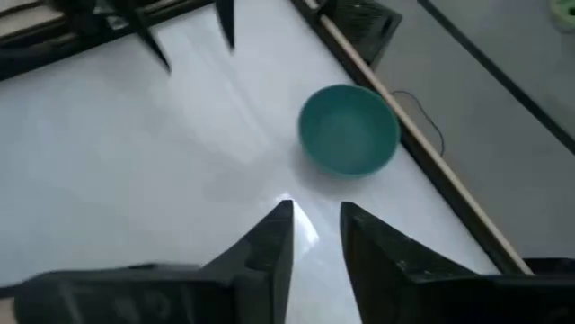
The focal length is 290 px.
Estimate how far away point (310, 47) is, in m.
0.589
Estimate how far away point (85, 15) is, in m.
0.488
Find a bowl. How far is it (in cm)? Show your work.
Position in the image: (349, 128)
Endpoints: (298, 130), (400, 130)
Span in the image = 400 - 298 = 102 px
Real span ≈ 15.8 cm
Distance = focal length * real span / span in the image = 290 * 15.8 / 102 = 44.9 cm
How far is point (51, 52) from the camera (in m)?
0.516
